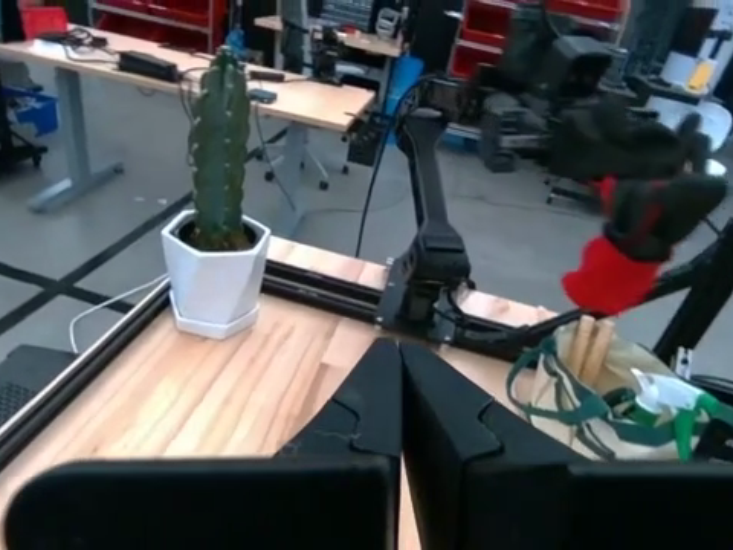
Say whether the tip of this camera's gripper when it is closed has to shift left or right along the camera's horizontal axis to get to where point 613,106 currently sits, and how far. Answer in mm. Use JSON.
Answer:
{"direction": "right", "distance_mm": 205}

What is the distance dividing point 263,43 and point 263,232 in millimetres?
4072

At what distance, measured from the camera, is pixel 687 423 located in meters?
0.496

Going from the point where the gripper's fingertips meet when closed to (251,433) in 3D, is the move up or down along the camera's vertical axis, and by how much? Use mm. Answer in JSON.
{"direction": "down", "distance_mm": 165}

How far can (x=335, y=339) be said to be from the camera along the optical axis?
740 mm

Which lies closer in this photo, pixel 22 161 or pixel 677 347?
pixel 677 347

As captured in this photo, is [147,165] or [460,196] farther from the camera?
[460,196]

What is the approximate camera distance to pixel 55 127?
3269 millimetres

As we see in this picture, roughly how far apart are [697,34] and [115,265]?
3905 mm

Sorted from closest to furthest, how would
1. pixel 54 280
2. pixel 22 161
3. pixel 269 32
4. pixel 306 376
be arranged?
pixel 306 376 → pixel 54 280 → pixel 22 161 → pixel 269 32

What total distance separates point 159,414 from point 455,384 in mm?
570

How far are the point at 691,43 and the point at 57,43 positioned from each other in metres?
3.845

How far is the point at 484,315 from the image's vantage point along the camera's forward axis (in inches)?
33.97

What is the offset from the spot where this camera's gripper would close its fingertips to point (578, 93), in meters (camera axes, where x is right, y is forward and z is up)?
(0.189, 0.353, 0.188)

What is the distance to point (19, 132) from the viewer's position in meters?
2.722

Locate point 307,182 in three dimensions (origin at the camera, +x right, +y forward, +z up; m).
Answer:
(-0.396, 3.308, 0.618)

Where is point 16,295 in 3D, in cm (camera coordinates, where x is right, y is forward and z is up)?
(-140.2, 192.1, -8.2)

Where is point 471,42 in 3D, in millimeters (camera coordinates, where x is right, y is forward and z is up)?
(824, 3931, 1843)

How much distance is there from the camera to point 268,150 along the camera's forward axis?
333.4cm

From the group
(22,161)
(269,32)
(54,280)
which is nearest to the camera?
(54,280)

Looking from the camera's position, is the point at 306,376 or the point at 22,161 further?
the point at 22,161

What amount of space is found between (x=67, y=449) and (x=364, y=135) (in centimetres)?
191.7

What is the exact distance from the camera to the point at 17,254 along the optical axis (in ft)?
7.047

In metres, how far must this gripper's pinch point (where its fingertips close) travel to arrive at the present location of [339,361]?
0.604

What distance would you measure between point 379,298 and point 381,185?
2737 millimetres

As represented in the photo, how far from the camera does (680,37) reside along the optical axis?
3.460m

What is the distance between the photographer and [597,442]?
0.512 meters
